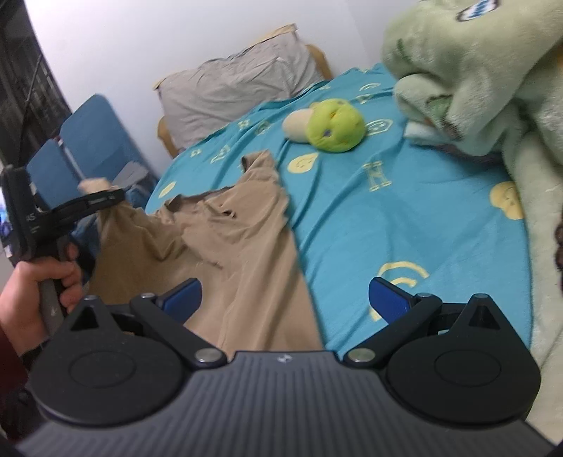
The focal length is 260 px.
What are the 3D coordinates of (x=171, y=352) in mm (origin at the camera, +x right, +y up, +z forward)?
(-28, -33, 53)

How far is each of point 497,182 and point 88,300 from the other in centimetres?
40.6

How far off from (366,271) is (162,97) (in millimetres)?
1095

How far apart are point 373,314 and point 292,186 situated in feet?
0.911

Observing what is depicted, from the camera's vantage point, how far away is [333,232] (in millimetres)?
323

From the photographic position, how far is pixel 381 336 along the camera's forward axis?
0.065 meters

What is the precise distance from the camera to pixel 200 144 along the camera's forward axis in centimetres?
91.1

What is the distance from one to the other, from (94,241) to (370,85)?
1.268 metres

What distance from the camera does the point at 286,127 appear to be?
0.581 m

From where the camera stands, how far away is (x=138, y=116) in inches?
43.48

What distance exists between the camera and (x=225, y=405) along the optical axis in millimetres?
40

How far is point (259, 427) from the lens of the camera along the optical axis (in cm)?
3.5

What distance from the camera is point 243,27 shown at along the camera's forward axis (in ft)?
3.141

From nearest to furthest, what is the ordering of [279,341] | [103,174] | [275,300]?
1. [279,341]
2. [275,300]
3. [103,174]

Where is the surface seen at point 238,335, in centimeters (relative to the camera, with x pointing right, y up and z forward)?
(-4.5, -10.7, 22.3)

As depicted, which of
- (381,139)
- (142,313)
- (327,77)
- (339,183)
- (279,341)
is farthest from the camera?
(327,77)

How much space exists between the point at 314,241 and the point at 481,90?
0.850ft

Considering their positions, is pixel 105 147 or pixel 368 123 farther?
pixel 105 147

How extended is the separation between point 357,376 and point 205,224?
39.6cm

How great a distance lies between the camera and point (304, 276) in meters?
0.283

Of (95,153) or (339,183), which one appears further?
(95,153)

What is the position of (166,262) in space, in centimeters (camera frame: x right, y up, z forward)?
(-18.4, -6.6, 37.0)

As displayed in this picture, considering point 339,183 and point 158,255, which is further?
point 339,183
